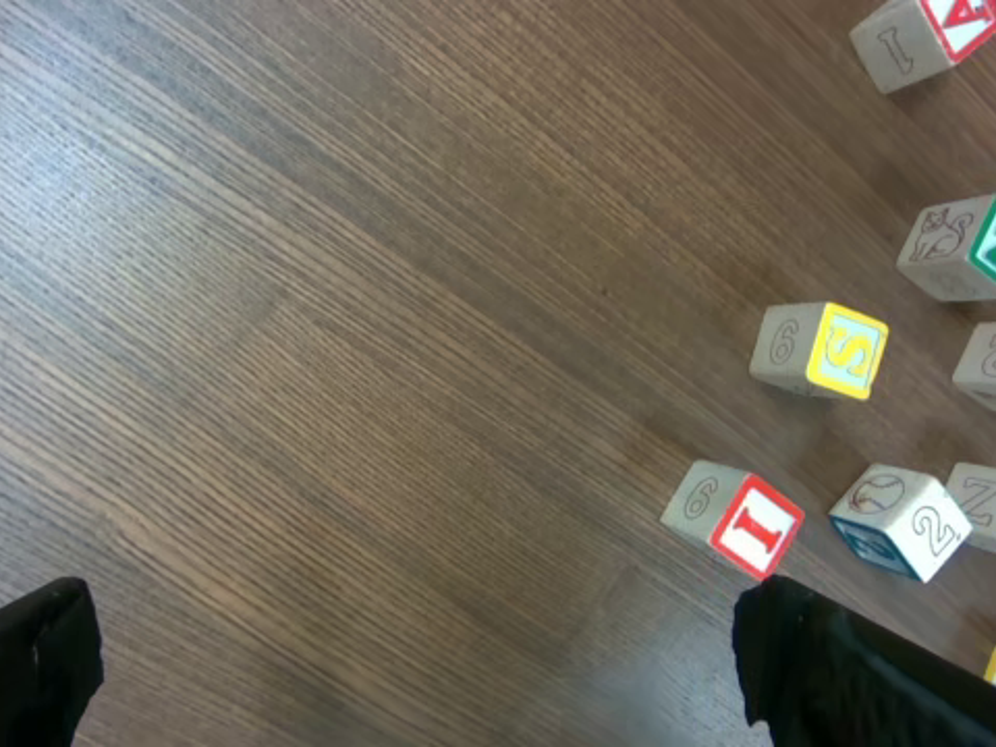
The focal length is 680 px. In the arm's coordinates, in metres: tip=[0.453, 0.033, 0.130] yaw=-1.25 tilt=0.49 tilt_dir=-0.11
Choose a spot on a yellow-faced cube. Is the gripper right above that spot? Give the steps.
Yellow-faced cube: pixel (816, 355)
Spot straight below the gripper: (336, 465)
Gap right in the image ≈ 0.167 m
Gap up in the image ≈ 0.040 m
Image right, in the arm's axes = (cos(yaw), sin(yaw)) = (cos(-1.25), sin(-1.25)) = (0.315, -0.949)
Image up, in the arm's axes = (-sin(yaw), cos(yaw)) = (0.949, 0.315)
Move = gap right × image right + gap up × image up = 0.167 × (0.315, -0.949) + 0.040 × (0.949, 0.315) = (0.091, -0.146) m
Goal = tip + move = (0.453, 0.033) + (0.091, -0.146) = (0.544, -0.113) m
Length of the move = √(0.091² + (-0.146)²) = 0.172 m
Lined up (within 0.02 m)? 0.172 ≥ 0.02, so no
